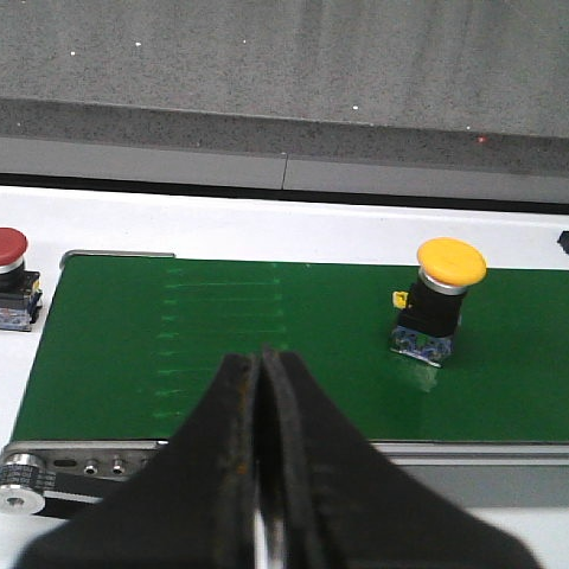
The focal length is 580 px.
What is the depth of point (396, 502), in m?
0.066
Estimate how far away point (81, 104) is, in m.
0.535
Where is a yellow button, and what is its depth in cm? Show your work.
Position in the image: (448, 260)
Opposite edges: (419, 251), (485, 273)
Apparent size = sqrt((485 - 419)^2 + (273 - 251)^2) = 70 px
Physical size ≈ 3.9 cm
Depth = focal length * physical size / apparent size = 580 * 3.9 / 70 = 32.3 cm
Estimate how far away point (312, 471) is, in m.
0.073
